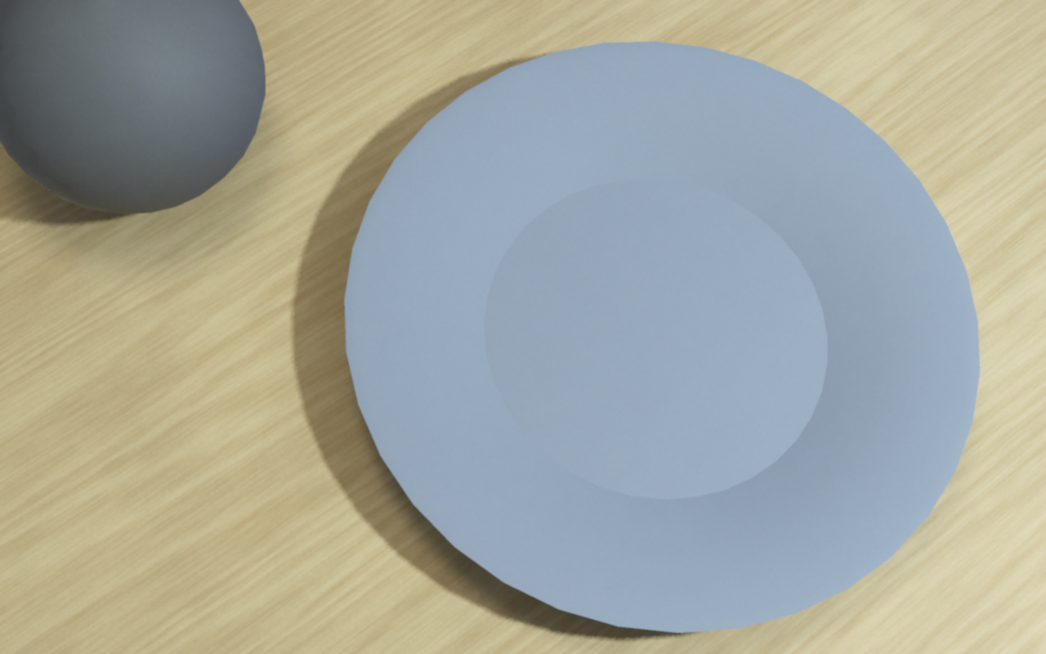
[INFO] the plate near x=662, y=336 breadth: 6 in.
